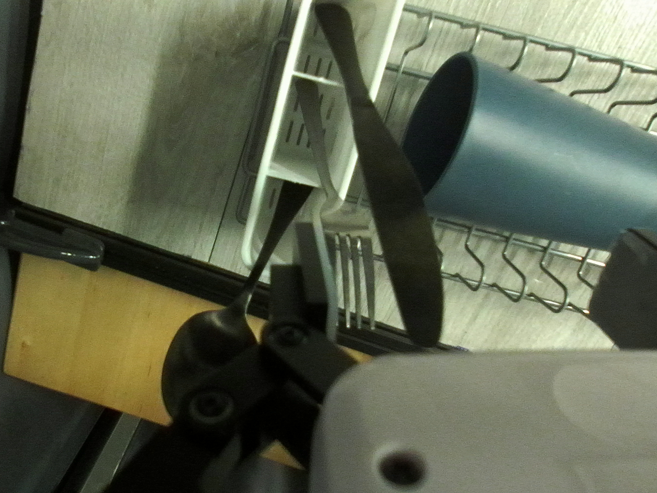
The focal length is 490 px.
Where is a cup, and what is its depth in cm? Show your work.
Pixel: (539, 168)
Endpoints: (530, 235), (586, 105)
Size in the image = sqrt((586 - 530)**2 + (235 - 105)**2) = 142 px
Real size ~ 6.9 cm
Distance from the camera = focal length * real size / size in the image = 490 * 6.9 / 142 = 23.8 cm
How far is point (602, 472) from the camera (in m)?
0.063
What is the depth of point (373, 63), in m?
0.244
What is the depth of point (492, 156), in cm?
23.2
